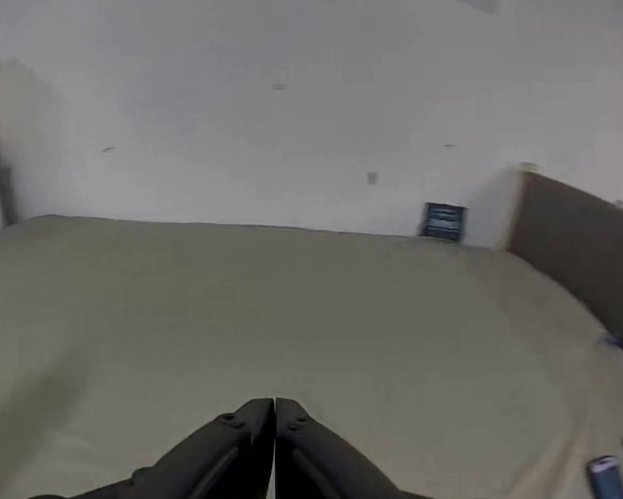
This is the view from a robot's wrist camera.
Could you work out the distance between the spot at pixel [332, 212] and the spot at pixel [59, 327]?
A: 88.5 cm
B: 151.4 cm
Answer: A: 88.5 cm
Could you work out the distance between the spot at pixel [395, 33] and the spot at pixel [359, 447]?
A: 204.2 cm
B: 110.8 cm
Answer: B: 110.8 cm
Could you work out the distance between the spot at pixel [511, 448] and the spot at pixel [76, 43]?
A: 83.0 cm
B: 163.2 cm
Answer: B: 163.2 cm
Camera distance of the spot at pixel [92, 36]?
A: 74.1 cm
B: 126.0 cm
C: 364.9 cm
D: 214.5 cm
Answer: A: 74.1 cm
Give me the range from the camera to the spot at pixel [511, 448].
A: 29.0 cm
B: 15.8 cm
Answer: A: 29.0 cm
Is the spot at pixel [395, 33] at a shallower depth than the spot at pixel [59, 327]?
A: Yes
B: No
Answer: B: No
How far away does the spot at pixel [332, 212] sit from the point where this was shot?
A: 217.4 cm
B: 106.0 cm
Answer: B: 106.0 cm
